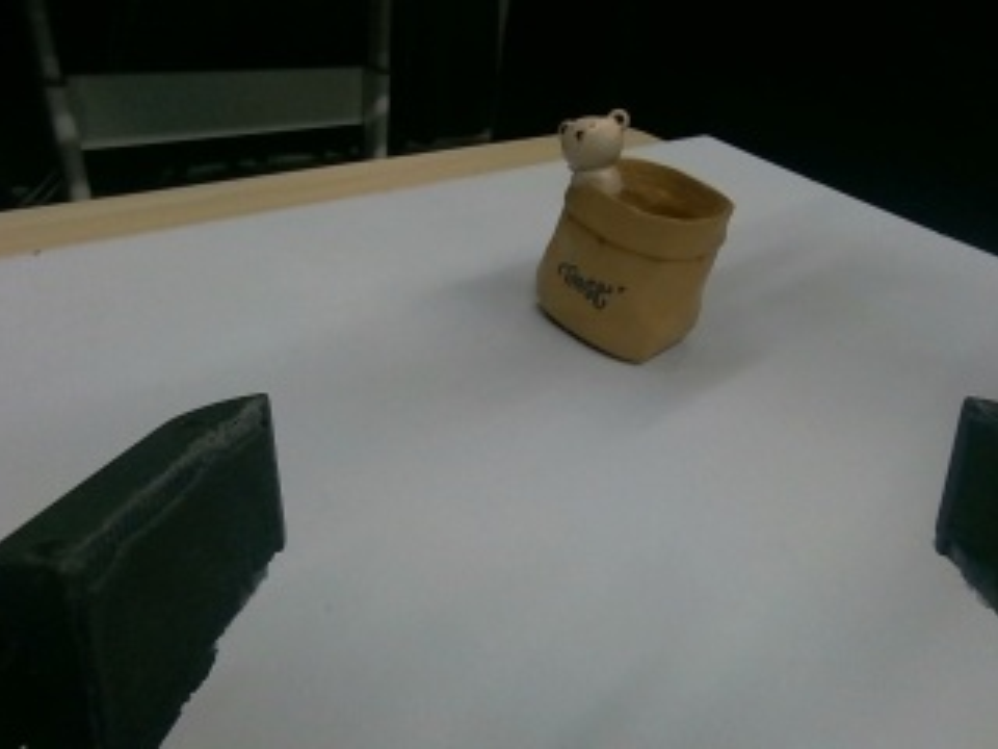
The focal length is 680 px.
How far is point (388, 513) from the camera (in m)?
0.236
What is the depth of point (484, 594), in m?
0.217
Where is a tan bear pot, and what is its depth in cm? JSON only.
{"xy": [631, 260], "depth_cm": 30.4}
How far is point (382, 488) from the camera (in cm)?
24.5
